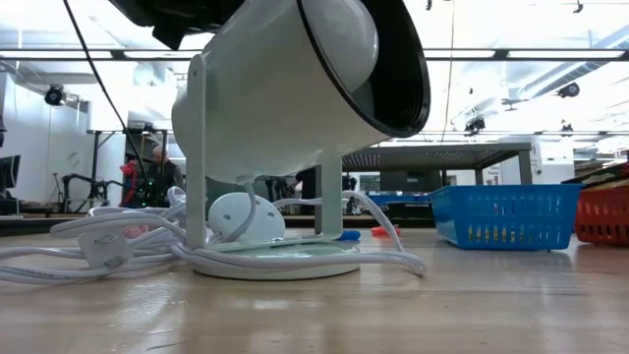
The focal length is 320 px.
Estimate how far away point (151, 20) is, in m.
0.424
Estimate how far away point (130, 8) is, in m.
0.394
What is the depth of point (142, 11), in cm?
40.4
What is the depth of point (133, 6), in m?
0.392
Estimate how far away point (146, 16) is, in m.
0.414
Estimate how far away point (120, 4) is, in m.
0.391
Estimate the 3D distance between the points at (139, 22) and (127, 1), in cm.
4.2
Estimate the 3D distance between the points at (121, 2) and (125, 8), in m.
0.012
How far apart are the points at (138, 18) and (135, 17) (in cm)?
0.3
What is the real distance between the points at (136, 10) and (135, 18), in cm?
1.9
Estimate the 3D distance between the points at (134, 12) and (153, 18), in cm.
2.6
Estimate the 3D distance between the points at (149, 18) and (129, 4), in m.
0.033
